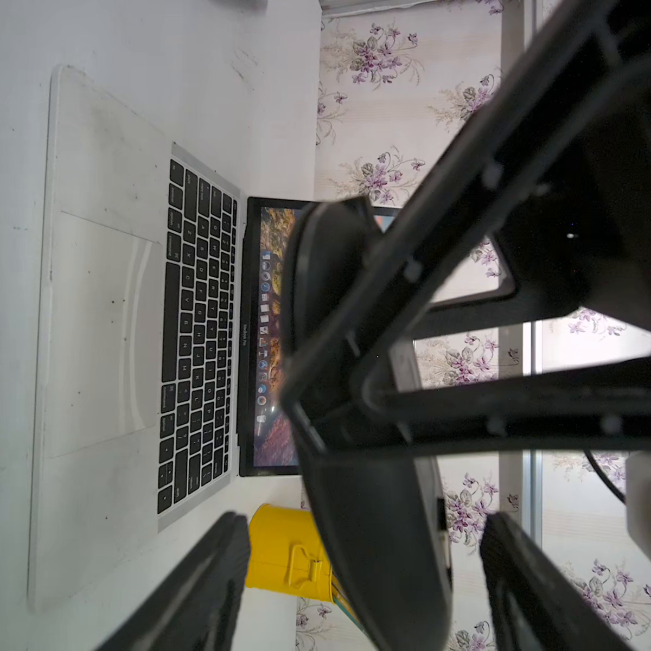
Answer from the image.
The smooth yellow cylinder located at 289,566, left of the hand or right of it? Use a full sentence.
With respect to the fingers, the smooth yellow cylinder located at 289,566 is located on the left.
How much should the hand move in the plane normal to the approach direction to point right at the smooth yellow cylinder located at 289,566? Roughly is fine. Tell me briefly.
Go 3in left and 13in down.
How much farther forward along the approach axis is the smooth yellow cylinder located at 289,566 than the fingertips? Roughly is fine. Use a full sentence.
The forward distance from the fingertips along the approach axis to the smooth yellow cylinder located at 289,566 is 8in.
